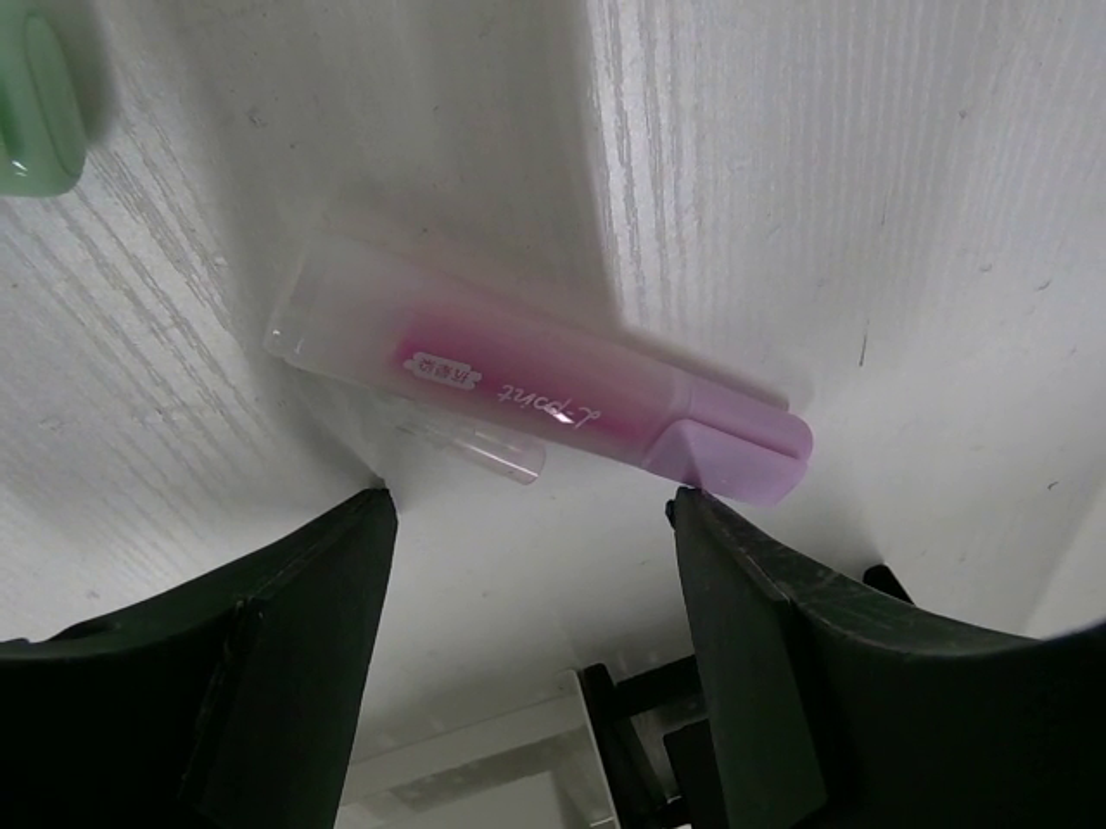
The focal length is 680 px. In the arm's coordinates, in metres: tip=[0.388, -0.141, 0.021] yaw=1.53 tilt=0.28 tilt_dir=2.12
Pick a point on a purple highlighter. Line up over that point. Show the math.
Purple highlighter: pixel (382, 323)
Going straight down, the gripper lands at: (524, 475)
Gap right in the image ≈ -0.023 m
Gap up in the image ≈ 0.050 m
Image right, in the arm's axes = (cos(yaw), sin(yaw)) = (cos(1.53), sin(1.53)) = (0.041, 0.999)
Image up, in the arm's axes = (-sin(yaw), cos(yaw)) = (-0.999, 0.041)
Move = gap right * image right + gap up * image up = -0.023 * (0.041, 0.999) + 0.050 * (-0.999, 0.041) = (-0.051, -0.021) m
New position = tip + move = (0.388, -0.141) + (-0.051, -0.021) = (0.337, -0.162) m
Length of the move = sqrt((-0.051)^2 + (-0.021)^2) = 0.055 m
Already lined up (within 0.02 m)? 0.055 >= 0.02, so no
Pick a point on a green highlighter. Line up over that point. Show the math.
Green highlighter: pixel (44, 142)
Going straight down, the gripper lands at: (524, 475)
Gap right in the image ≈ -0.057 m
Gap up in the image ≈ 0.085 m
Image right, in the arm's axes = (cos(yaw), sin(yaw)) = (cos(1.53), sin(1.53)) = (0.041, 0.999)
Image up, in the arm's axes = (-sin(yaw), cos(yaw)) = (-0.999, 0.041)
Move = gap right * image right + gap up * image up = -0.057 * (0.041, 0.999) + 0.085 * (-0.999, 0.041) = (-0.087, -0.053) m
New position = tip + move = (0.388, -0.141) + (-0.087, -0.053) = (0.301, -0.194) m
Length of the move = sqrt((-0.087)^2 + (-0.053)^2) = 0.102 m
Already lined up (within 0.02 m)? 0.102 >= 0.02, so no
